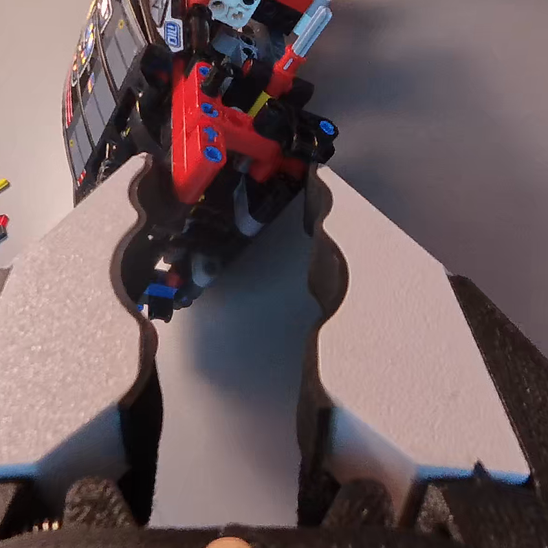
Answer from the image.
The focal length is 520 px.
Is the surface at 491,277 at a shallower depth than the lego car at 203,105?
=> no
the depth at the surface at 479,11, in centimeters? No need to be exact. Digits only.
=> 25
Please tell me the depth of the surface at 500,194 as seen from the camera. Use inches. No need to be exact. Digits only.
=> 8
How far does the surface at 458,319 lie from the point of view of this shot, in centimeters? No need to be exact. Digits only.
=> 9
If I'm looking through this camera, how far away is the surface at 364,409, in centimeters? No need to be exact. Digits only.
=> 7
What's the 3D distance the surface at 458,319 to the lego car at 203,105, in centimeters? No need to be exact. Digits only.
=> 9
